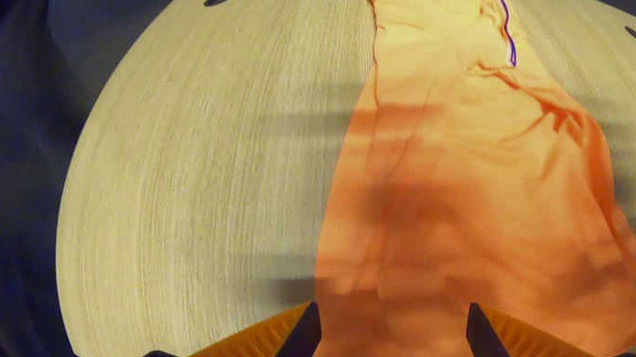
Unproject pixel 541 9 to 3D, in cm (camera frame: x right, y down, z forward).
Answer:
(34.9, -34.7, 31.5)

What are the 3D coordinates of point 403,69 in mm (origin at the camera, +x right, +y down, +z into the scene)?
(80, -127, 270)

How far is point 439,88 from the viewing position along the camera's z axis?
0.249 meters

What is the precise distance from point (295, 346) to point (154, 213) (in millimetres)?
232

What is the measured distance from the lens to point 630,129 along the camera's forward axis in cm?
19.7

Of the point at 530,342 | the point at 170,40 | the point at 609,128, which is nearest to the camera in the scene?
the point at 530,342

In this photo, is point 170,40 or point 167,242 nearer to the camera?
point 167,242

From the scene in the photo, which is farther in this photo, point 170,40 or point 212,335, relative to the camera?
point 170,40

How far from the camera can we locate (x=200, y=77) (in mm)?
349

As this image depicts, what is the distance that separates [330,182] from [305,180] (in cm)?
2.2

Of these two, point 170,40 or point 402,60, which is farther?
point 170,40

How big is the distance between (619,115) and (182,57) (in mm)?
619

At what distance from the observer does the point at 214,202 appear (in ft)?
0.851

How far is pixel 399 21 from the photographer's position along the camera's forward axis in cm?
31.2

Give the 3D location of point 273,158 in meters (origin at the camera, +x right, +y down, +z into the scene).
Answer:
(-0.041, -0.020, 0.264)

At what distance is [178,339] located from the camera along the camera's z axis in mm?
213

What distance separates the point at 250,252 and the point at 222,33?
0.374 meters

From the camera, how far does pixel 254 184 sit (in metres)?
0.257

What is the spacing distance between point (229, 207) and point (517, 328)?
234 millimetres

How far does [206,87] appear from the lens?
335 millimetres

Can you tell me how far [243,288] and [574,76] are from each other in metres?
0.457

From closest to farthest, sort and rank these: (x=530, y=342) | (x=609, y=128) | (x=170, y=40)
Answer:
(x=530, y=342) < (x=609, y=128) < (x=170, y=40)

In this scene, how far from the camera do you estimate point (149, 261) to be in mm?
252
